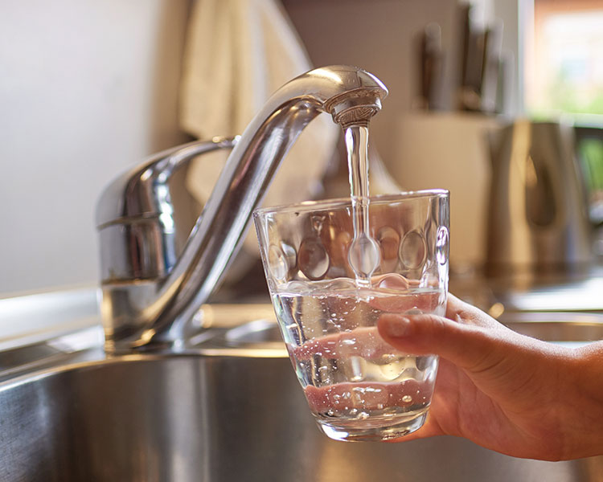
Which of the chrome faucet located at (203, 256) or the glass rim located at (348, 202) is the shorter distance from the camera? Pretty sure it's the glass rim.
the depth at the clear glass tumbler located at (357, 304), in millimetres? I'd say 433 mm.
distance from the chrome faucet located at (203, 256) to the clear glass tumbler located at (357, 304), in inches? Around 7.6 in, point to point.
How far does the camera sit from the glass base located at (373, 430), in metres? Roughly 0.451 m from the viewpoint.
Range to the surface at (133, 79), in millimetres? It's about 871 mm away.
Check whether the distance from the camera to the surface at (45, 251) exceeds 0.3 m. yes
